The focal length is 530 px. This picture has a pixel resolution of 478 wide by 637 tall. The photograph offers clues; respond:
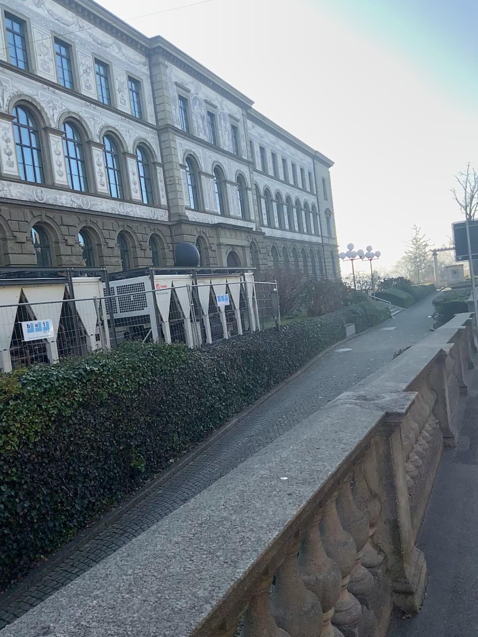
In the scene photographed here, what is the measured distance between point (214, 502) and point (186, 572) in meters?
0.38

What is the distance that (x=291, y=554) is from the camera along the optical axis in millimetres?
1782

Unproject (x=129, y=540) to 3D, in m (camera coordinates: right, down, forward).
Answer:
(-0.26, 0.55, 1.27)

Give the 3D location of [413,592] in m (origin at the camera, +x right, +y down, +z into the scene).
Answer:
(0.88, 1.41, 2.65)

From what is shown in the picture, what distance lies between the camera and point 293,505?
55.1 inches

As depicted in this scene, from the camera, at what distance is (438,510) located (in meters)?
3.89

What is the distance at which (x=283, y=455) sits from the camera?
6.03 feet

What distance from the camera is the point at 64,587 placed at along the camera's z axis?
1070mm

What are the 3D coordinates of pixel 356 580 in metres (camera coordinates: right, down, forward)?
(0.53, 1.21, 2.38)

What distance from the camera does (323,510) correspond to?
2098mm

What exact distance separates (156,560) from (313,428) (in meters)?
1.20

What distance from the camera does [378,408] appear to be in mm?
2572

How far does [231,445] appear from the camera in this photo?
2117 millimetres

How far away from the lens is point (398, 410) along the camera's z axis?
2.66 m
